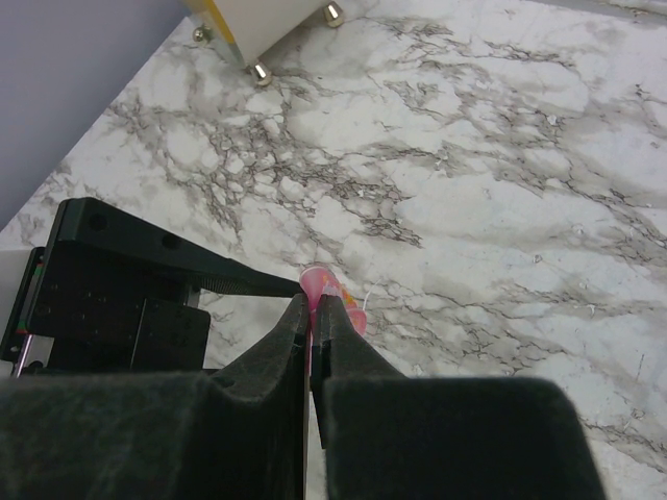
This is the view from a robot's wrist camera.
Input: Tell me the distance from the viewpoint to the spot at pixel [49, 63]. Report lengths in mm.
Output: Depth: 587 millimetres.
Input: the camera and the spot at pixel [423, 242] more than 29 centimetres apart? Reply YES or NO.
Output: YES
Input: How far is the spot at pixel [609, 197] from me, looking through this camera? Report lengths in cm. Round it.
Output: It's about 36 centimetres away.
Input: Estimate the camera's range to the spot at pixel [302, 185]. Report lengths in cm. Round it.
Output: Maybe 47 centimetres.
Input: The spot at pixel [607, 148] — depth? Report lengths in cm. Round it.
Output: I'd estimate 38 centimetres.
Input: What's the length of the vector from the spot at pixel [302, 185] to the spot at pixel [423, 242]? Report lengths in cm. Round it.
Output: It comes to 16 centimetres.
